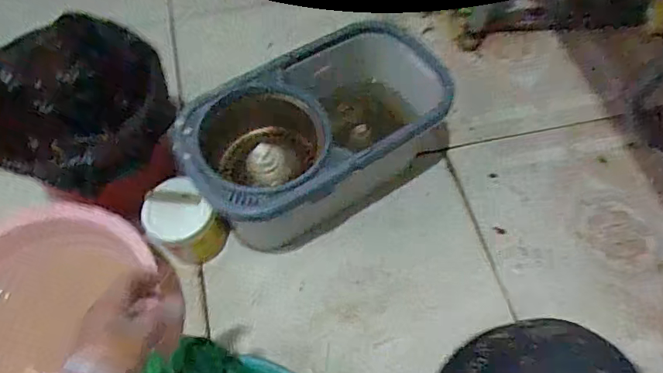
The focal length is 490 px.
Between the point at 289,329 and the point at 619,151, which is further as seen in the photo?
the point at 619,151

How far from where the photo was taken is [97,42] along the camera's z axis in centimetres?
76.4

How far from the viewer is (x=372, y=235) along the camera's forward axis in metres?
0.87

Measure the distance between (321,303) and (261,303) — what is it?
0.329 feet

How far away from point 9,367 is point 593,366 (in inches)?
31.69

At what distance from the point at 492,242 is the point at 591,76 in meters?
0.46

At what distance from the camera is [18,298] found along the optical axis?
766mm

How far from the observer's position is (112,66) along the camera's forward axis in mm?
767

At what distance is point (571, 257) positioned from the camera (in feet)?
2.86

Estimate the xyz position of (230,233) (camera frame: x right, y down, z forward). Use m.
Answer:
(-0.179, 0.083, 0.860)

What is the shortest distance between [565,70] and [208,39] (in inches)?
31.39

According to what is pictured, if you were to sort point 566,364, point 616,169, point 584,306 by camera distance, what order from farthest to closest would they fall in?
1. point 616,169
2. point 584,306
3. point 566,364

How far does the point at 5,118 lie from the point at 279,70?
41.4cm

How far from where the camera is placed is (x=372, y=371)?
0.76m

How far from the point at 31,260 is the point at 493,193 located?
32.00 inches

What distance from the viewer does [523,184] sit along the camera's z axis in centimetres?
93.7

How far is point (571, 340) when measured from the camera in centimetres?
36.6

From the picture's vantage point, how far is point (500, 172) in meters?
0.94

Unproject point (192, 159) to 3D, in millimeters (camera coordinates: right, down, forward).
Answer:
(-202, -40, 707)

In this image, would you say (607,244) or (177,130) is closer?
(177,130)

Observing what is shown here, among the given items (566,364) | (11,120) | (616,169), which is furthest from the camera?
(616,169)

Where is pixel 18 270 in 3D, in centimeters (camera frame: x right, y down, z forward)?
(-49.5, 13.3, 77.0)

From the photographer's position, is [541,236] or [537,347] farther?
[541,236]
